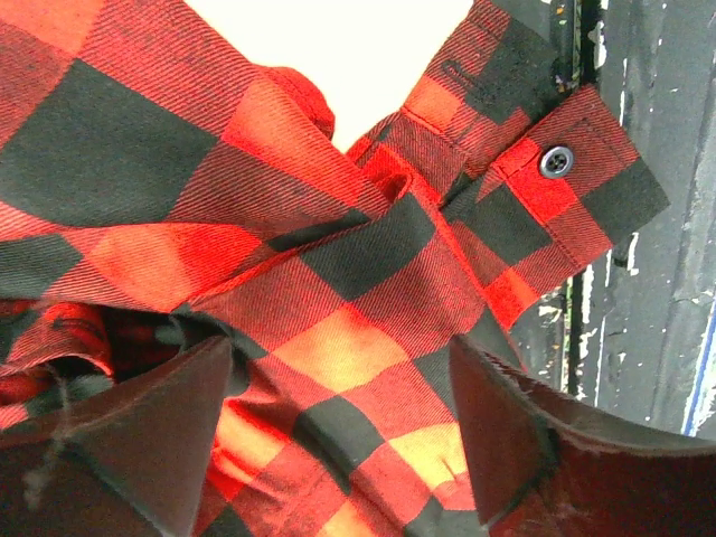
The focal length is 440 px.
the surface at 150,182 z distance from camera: 10.8 cm
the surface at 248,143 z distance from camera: 11.4 cm
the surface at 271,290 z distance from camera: 14.0 cm
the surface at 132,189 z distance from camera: 10.7 cm
